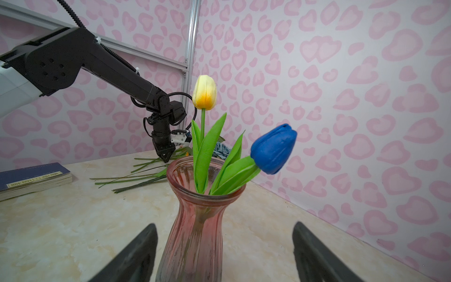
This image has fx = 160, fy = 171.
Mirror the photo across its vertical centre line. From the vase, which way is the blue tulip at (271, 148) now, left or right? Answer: Left.
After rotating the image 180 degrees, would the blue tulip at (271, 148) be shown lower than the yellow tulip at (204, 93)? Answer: No.
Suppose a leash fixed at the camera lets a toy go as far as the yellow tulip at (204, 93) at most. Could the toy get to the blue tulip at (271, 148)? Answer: Yes.
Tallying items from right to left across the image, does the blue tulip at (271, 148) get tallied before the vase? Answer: Yes.
